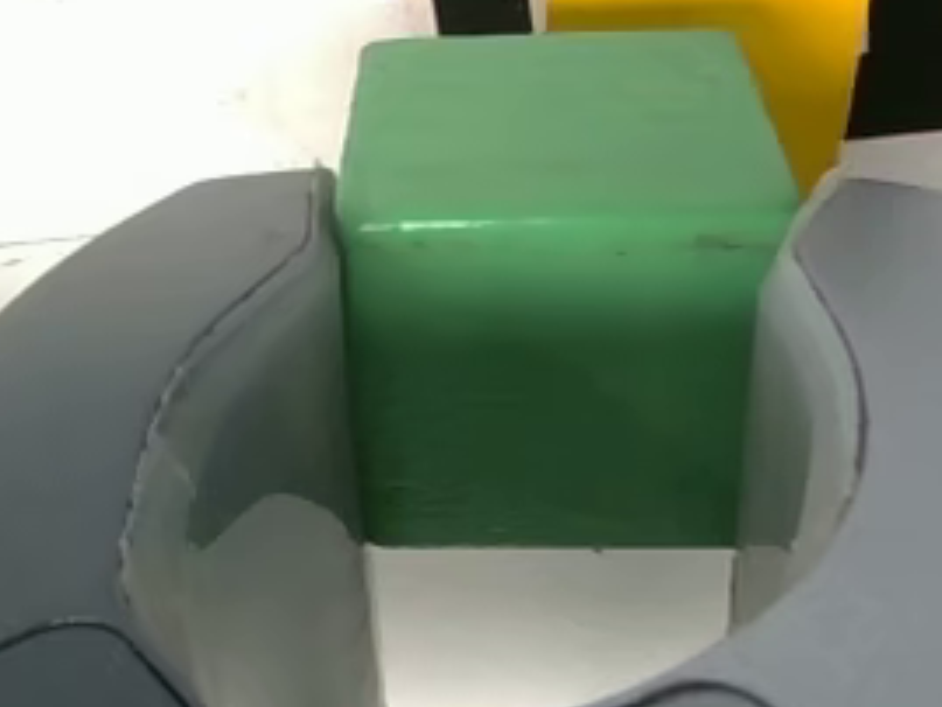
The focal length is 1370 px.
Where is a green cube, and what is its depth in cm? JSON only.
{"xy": [562, 208], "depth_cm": 11.1}
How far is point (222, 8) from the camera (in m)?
0.267
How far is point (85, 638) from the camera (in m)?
0.075
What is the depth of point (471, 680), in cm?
37.0
